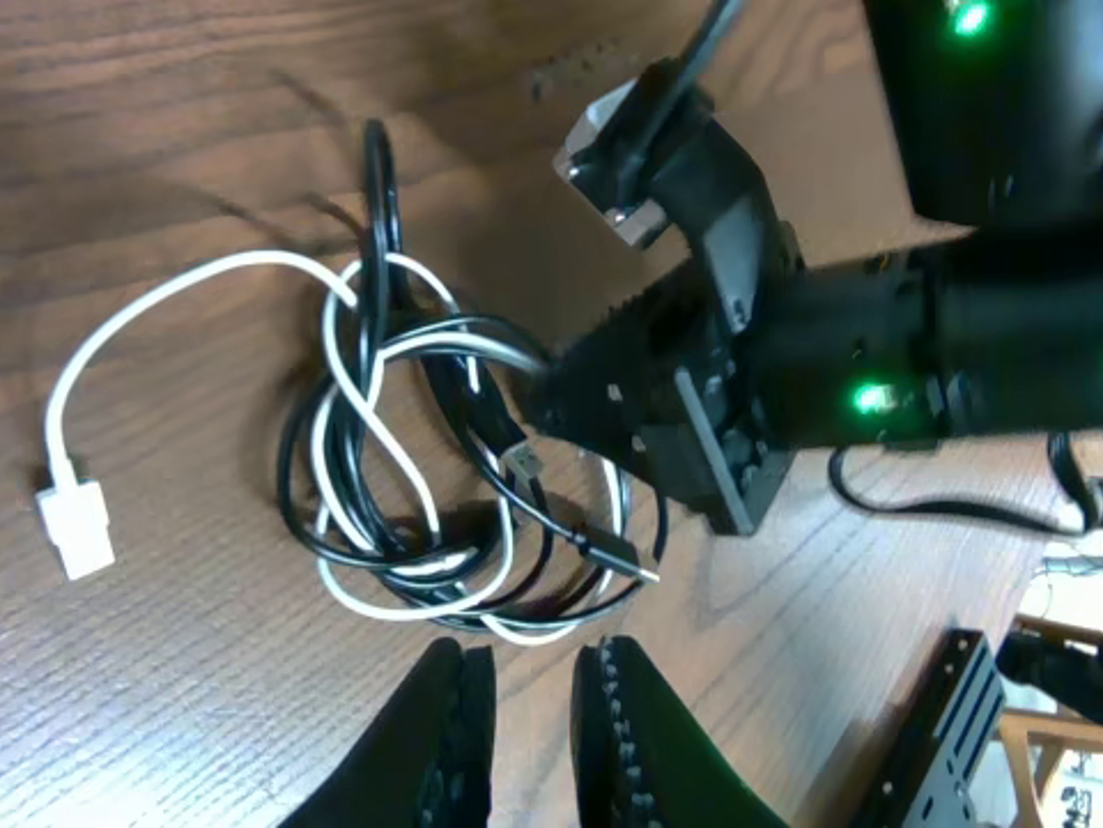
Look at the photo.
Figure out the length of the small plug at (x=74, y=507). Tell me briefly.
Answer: 2.5 centimetres.
